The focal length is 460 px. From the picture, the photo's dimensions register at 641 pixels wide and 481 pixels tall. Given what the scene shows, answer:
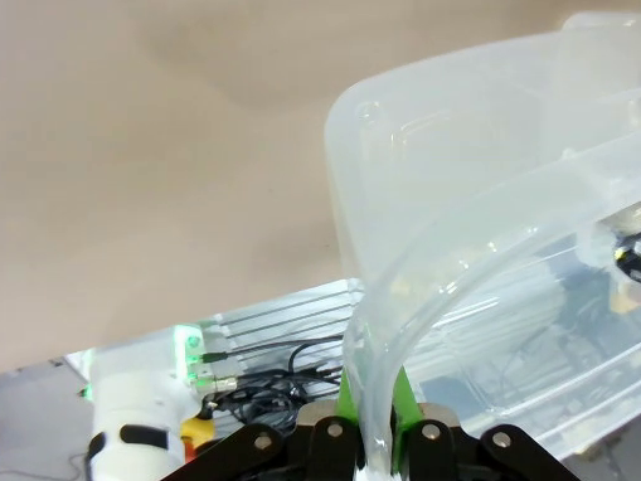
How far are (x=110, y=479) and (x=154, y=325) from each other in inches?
7.30

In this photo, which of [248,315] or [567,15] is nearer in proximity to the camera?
[567,15]

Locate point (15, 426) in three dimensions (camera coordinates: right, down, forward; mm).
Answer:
(-1619, 934, 1878)

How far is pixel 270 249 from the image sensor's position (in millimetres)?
380

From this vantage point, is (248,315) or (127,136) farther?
(248,315)

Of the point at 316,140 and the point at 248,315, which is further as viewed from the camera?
the point at 248,315

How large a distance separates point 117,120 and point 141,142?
2.4 centimetres

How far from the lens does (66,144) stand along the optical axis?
11.03 inches

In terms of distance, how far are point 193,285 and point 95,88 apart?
18.8 centimetres

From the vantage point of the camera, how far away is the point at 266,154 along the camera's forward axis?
12.75 inches

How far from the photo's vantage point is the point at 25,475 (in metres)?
2.175

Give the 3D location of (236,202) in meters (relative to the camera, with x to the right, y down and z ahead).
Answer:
(-0.064, -0.029, 0.343)

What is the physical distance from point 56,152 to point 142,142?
65 mm

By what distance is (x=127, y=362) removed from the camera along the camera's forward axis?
52.0 centimetres

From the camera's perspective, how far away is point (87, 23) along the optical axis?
0.769 feet

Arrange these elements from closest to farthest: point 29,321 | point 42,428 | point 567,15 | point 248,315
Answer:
point 567,15, point 29,321, point 248,315, point 42,428

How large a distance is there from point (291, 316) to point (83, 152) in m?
0.419

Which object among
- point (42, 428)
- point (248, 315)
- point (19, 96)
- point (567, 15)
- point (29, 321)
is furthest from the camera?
point (42, 428)

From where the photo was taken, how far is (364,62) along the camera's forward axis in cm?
29.4

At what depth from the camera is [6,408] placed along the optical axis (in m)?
1.781

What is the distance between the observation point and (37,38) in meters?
0.230

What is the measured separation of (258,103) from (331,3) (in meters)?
0.083

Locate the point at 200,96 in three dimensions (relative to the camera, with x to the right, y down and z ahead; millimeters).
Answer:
(-79, -95, 285)
